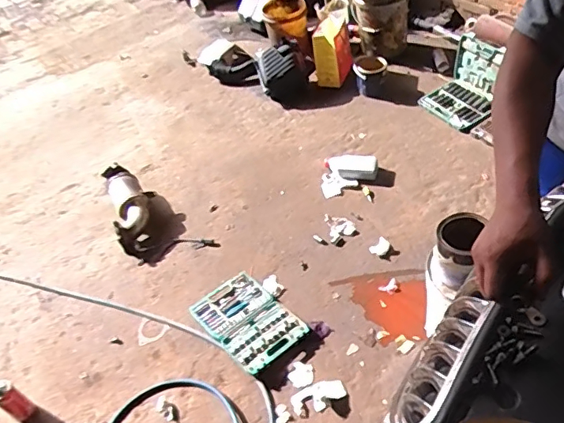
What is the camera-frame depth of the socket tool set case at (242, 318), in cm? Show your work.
Edges: (212, 290), (282, 354)
Actual size across the line of sight ≈ 33.3 cm
Apparent size = sqrt((282 - 212)^2 + (354 - 290)^2) = 95 px
Focal length ≈ 510 px
Depth = focal length * actual size / apparent size = 510 * 33.3 / 95 = 178.8 cm
